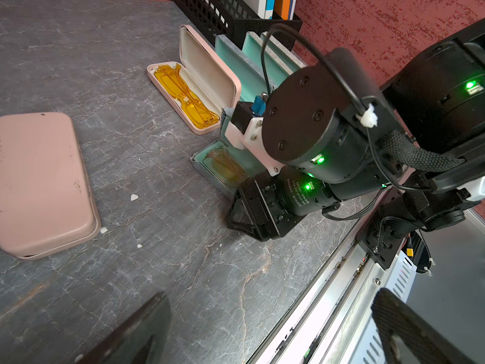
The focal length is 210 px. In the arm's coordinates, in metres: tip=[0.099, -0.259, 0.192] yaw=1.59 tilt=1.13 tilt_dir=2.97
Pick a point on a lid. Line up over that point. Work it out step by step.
Lid: pixel (226, 127)
Where the gripper would land: (212, 324)
Gap right in the image ≈ -0.028 m (measured in the arm's xy plane; from this camera angle, the point appears right of the landing spot)
Gap up in the image ≈ 0.189 m
Image right, in the arm's axes = (cos(yaw), sin(yaw)) = (cos(1.59), sin(1.59)) = (-0.019, 1.000)
Image up, in the arm's axes = (-sin(yaw), cos(yaw)) = (-1.000, -0.019)
Move = gap right · image right + gap up · image up = -0.028 · (-0.019, 1.000) + 0.189 · (-1.000, -0.019) = (-0.188, -0.032) m
Target = tip + move = (0.099, -0.259) + (-0.188, -0.032) = (-0.089, -0.291) m
Length of the move = √((-0.188)² + (-0.032)²) = 0.191 m
Lined up already (within 0.02 m)? 0.191 ≥ 0.02, so no
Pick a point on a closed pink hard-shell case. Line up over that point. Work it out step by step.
Closed pink hard-shell case: pixel (41, 181)
Where the gripper would land: (212, 324)
Gap right in the image ≈ -0.202 m
Gap up in the image ≈ 0.116 m
Image right, in the arm's axes = (cos(yaw), sin(yaw)) = (cos(1.59), sin(1.59)) = (-0.019, 1.000)
Image up, in the arm's axes = (-sin(yaw), cos(yaw)) = (-1.000, -0.019)
Move = gap right · image right + gap up · image up = -0.202 · (-0.019, 1.000) + 0.116 · (-1.000, -0.019) = (-0.112, -0.204) m
Target = tip + move = (0.099, -0.259) + (-0.112, -0.204) = (-0.013, -0.463) m
Length of the move = √((-0.112)² + (-0.204)²) = 0.233 m
Lined up already (within 0.02 m)? 0.233 ≥ 0.02, so no
